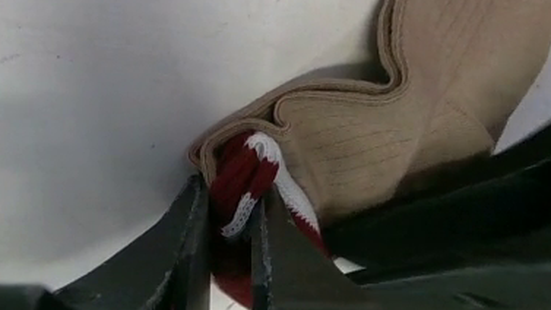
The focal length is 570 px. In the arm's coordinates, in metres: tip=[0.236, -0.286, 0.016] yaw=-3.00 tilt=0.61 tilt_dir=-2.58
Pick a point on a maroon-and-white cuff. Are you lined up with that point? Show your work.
Maroon-and-white cuff: pixel (259, 183)
Spot straight below the gripper: (219, 171)
Gap right in the picture ≈ 0.000 m
Gap up in the picture ≈ 0.010 m, ignoring height (the point only appears below the landing spot because of the viewpoint)
Picture right, in the arm's axes = (cos(yaw), sin(yaw)) = (cos(-3.00), sin(-3.00)) = (-0.990, -0.141)
Picture up, in the arm's axes = (-sin(yaw), cos(yaw)) = (0.141, -0.990)
Move = gap right * picture right + gap up * picture up = 0.000 * (-0.990, -0.141) + 0.010 * (0.141, -0.990) = (0.001, -0.010) m
Goal = tip + move = (0.236, -0.286) + (0.001, -0.010) = (0.237, -0.296) m
Distance to move = sqrt(0.001^2 + (-0.010)^2) = 0.010 m
Lined up (within 0.02 m)? 0.010 < 0.02, so yes
